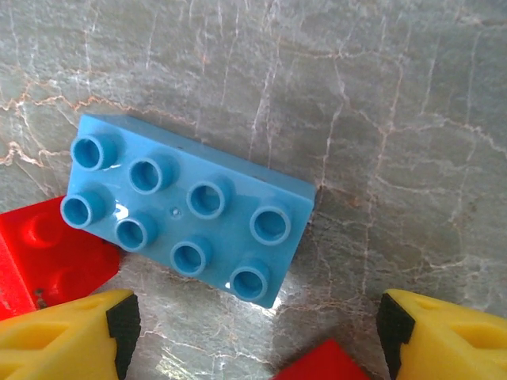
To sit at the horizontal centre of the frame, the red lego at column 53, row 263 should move right.
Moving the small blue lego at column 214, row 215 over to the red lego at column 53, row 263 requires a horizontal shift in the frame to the left.
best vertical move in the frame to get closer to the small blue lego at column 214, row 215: up
